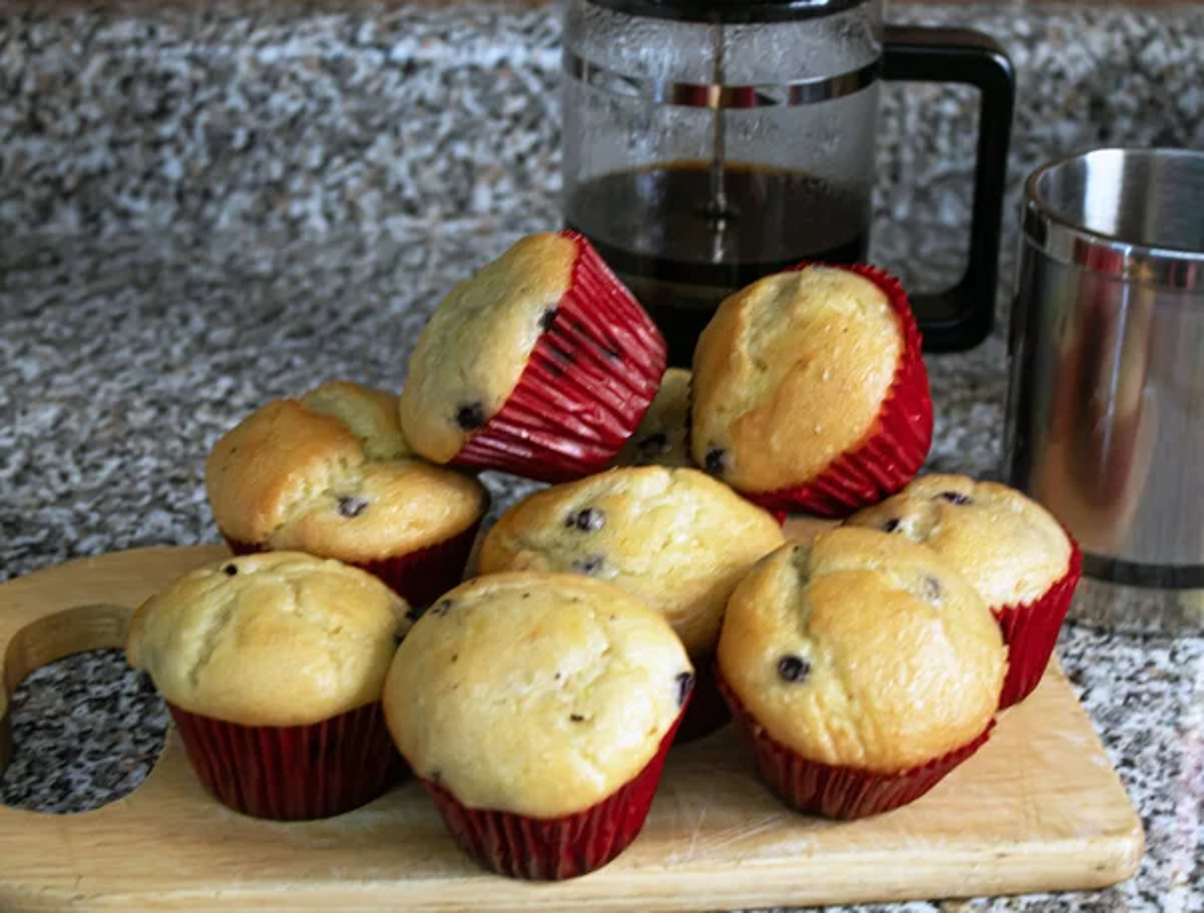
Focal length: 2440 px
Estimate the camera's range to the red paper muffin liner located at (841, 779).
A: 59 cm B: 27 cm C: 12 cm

A: 59 cm

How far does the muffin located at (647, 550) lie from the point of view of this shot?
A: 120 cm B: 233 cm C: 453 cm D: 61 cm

D: 61 cm

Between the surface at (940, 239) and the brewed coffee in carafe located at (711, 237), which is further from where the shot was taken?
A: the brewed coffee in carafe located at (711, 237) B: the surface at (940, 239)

B: the surface at (940, 239)

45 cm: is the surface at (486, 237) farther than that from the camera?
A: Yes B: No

A: Yes

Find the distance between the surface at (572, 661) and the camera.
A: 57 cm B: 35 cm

A: 57 cm

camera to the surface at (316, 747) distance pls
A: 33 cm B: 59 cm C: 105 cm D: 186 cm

B: 59 cm

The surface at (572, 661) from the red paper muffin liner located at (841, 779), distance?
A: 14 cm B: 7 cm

B: 7 cm

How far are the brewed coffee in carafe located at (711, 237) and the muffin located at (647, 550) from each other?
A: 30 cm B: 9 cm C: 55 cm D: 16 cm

D: 16 cm

